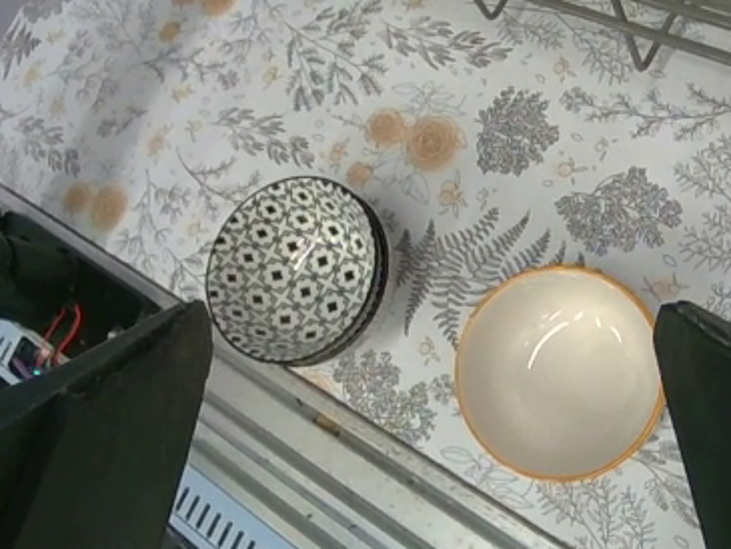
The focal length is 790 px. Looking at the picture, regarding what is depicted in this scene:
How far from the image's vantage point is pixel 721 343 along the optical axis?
11.1cm

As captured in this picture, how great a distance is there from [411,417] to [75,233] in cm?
34.6

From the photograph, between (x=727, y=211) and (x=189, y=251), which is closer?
(x=727, y=211)

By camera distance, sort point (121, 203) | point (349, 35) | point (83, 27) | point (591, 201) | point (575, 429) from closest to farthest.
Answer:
point (575, 429), point (591, 201), point (349, 35), point (121, 203), point (83, 27)

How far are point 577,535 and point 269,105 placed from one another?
378 millimetres

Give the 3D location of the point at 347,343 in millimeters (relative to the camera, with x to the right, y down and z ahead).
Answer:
(-10, 39, 458)

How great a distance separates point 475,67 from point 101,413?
1.532 feet

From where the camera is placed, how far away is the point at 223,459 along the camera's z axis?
0.55m

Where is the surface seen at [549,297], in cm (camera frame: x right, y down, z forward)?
(10.2, 1.3, 42.9)

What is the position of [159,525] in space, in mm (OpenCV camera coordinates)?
(-32, 39, 128)

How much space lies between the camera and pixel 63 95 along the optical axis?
72.7 cm

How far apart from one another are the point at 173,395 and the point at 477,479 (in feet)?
1.19

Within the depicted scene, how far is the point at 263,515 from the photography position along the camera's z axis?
0.53 meters

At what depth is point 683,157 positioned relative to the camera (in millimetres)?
449

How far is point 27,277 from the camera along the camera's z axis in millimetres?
599

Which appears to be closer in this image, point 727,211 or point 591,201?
point 727,211

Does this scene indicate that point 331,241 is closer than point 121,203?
Yes

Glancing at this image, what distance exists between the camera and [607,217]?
0.46 m

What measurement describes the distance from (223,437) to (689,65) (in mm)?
394

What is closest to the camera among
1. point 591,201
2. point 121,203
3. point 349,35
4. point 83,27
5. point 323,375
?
point 591,201

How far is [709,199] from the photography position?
0.44m

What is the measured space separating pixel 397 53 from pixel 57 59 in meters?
0.36

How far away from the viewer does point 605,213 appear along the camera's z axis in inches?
18.30
